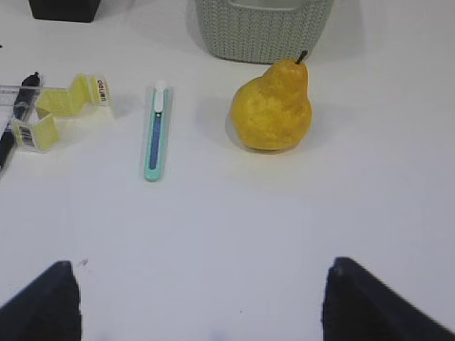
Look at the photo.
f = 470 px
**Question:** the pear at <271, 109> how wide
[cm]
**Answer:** 7.0 cm

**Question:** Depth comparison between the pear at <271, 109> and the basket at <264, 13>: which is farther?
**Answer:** The basket

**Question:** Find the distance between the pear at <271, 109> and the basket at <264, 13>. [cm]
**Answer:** 12.0 cm

